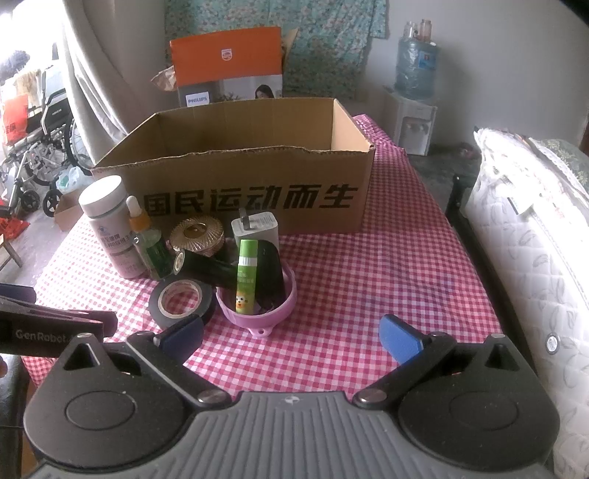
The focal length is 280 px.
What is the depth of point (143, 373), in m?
0.067
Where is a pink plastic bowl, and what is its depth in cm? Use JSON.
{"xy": [260, 325], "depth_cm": 21.4}
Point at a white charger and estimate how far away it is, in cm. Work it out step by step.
Position in the image: (260, 225)
Endpoints: (232, 229), (278, 230)
Apparent size = sqrt((278 - 232)^2 + (230 - 229)^2) = 46 px
Physical size ≈ 4.3 cm
Depth = focal length * physical size / apparent size = 280 * 4.3 / 46 = 26.2 cm
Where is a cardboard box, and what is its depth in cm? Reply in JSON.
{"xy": [295, 158], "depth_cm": 24.2}
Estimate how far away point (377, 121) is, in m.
1.574
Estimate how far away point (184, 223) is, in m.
0.264
